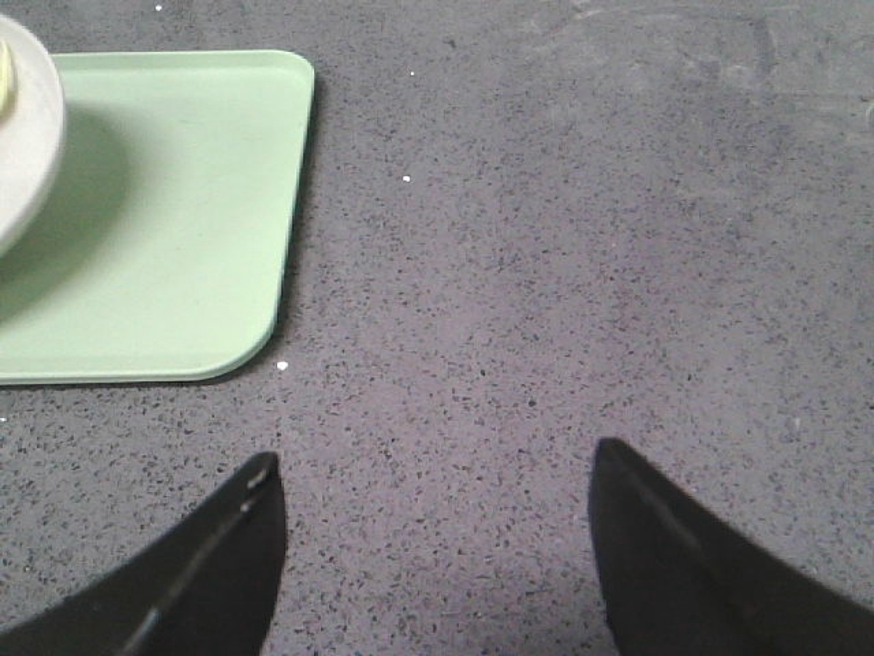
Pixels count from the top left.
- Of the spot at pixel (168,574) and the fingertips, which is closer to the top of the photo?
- the fingertips
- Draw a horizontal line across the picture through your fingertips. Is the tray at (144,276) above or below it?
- above
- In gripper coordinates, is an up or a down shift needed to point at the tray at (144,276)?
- down
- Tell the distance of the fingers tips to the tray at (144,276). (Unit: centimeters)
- 28.4 cm
